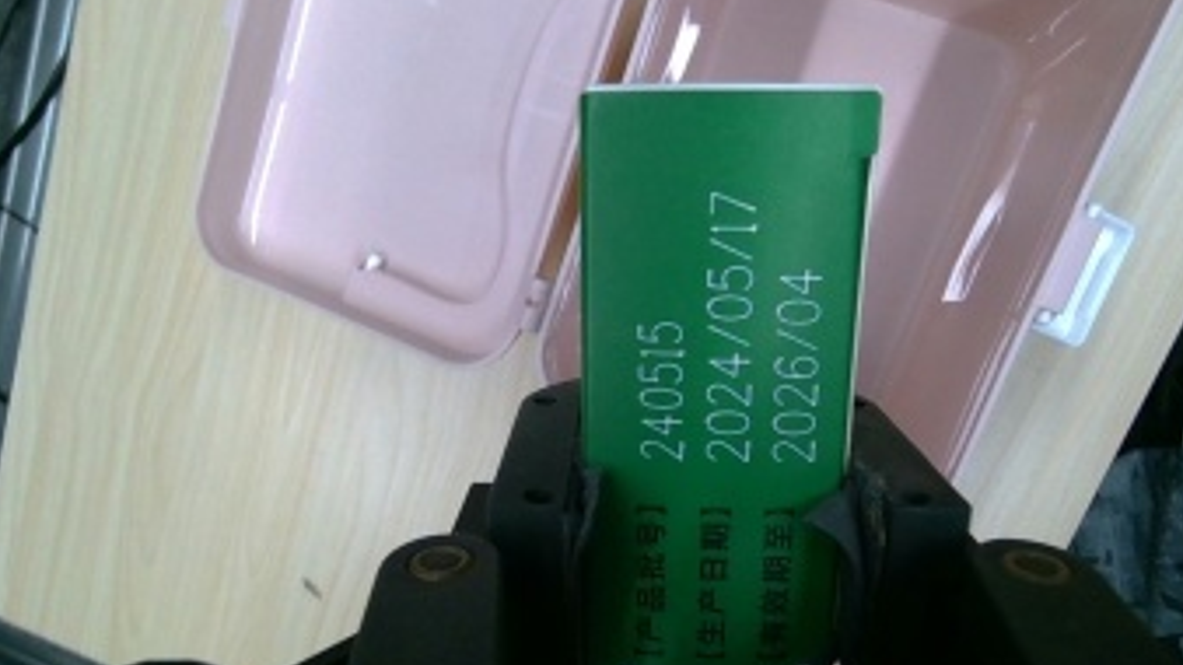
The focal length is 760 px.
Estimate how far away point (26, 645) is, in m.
1.26
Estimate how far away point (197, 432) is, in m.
0.45
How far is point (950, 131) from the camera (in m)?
0.36
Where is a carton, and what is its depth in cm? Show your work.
Pixel: (726, 390)
Opposite edges: (583, 454), (853, 456)
Apparent size = sqrt((853 - 583)^2 + (456 - 454)^2) = 270 px
True size ≈ 3.0 cm
Depth = focal length * true size / apparent size = 760 * 3.0 / 270 = 8.4 cm
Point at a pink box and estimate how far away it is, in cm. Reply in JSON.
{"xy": [1006, 180], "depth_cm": 36.0}
